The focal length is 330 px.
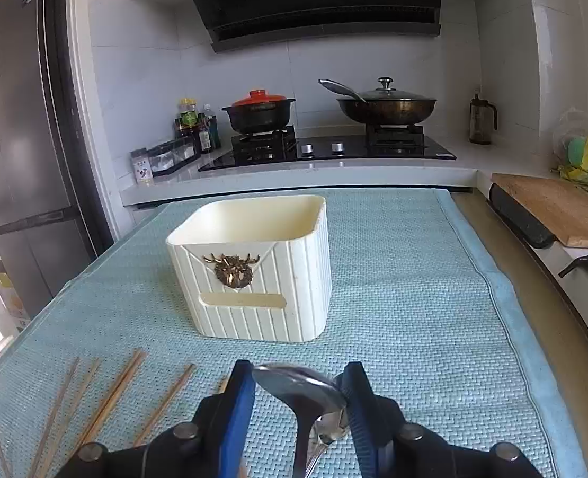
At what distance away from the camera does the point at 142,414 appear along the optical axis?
0.876 ft

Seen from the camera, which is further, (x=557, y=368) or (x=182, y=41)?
(x=182, y=41)

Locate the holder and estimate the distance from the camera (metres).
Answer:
(260, 276), 0.310 metres

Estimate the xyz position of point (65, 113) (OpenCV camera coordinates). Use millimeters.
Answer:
(-686, -410, 761)

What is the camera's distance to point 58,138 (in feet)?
2.675

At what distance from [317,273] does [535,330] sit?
27.5 centimetres

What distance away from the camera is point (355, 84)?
119.7 centimetres

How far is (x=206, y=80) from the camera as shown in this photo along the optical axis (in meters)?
1.283

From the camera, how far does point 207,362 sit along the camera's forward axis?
1.069 feet

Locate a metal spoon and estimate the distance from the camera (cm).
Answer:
(303, 404), 10.2 cm

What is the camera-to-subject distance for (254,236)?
0.425 metres

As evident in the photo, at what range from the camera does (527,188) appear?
0.503 meters

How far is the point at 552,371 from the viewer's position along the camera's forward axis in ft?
0.790

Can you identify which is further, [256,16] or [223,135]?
[223,135]

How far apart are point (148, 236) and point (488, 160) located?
918mm

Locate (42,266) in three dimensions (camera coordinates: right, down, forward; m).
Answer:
(-1.103, 0.079, 1.111)

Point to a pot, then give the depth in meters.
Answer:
(258, 109), 0.996 meters

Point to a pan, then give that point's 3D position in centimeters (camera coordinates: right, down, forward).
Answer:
(385, 107), at (25.9, -38.7, 86.5)

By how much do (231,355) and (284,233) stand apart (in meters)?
0.166

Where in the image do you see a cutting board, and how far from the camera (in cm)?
[568, 218], 37.6 cm

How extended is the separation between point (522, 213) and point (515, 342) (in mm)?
277

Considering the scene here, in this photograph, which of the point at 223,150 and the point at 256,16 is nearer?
the point at 256,16
